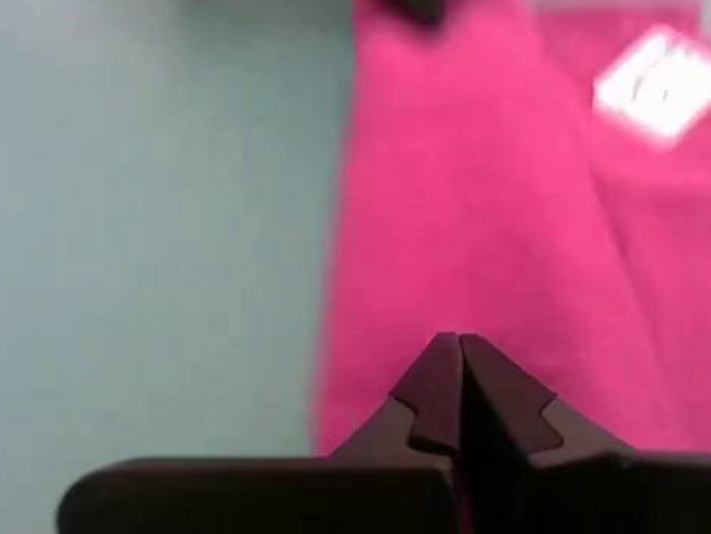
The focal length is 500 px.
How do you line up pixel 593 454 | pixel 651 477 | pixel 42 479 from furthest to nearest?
pixel 42 479
pixel 593 454
pixel 651 477

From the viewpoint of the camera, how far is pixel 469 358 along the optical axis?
0.09 meters

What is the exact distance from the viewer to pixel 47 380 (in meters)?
0.14

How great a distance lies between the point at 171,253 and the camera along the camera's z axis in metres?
0.17

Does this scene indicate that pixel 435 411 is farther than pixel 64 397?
No

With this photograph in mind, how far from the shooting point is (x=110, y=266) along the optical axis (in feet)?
0.54

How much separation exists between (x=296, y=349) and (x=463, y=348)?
0.06m

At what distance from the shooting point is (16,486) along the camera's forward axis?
122 mm

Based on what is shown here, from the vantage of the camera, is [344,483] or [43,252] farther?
[43,252]

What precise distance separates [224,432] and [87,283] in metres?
0.07

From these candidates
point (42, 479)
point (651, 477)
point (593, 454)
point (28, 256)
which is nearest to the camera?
point (651, 477)

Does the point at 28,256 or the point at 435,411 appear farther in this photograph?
the point at 28,256

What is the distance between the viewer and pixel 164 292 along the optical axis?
15.7 cm

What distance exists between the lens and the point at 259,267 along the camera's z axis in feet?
0.53

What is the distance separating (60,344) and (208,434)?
0.05 m

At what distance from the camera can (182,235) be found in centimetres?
17.2

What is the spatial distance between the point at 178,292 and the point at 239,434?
0.169ft

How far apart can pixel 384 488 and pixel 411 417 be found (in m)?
0.03

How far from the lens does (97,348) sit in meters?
0.15

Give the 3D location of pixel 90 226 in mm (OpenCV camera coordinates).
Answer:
(-88, -14, 177)

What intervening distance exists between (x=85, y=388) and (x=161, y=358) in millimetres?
19

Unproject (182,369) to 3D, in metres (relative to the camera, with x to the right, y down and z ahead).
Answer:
(-0.046, 0.028, 0.140)

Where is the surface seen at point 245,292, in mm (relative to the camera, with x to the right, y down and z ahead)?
(-32, 8, 155)
